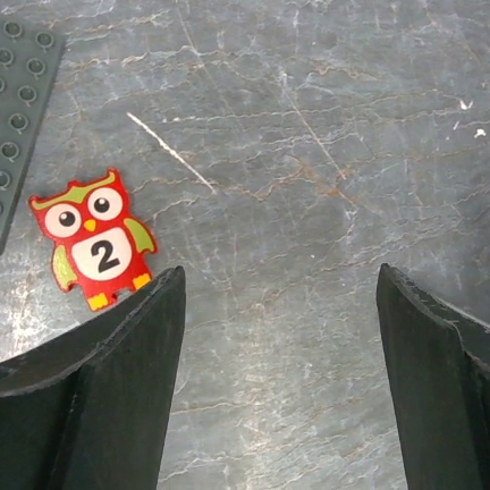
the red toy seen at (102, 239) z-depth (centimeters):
26.3
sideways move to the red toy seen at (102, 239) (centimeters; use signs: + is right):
-9.8
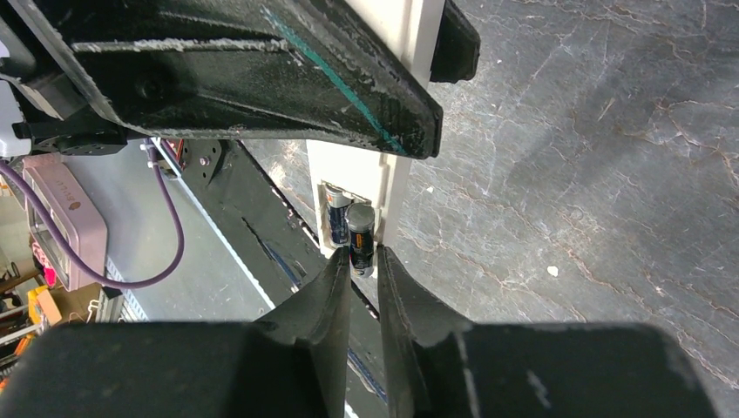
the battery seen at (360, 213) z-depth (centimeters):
12.5
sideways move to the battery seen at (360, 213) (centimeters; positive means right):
-0.1
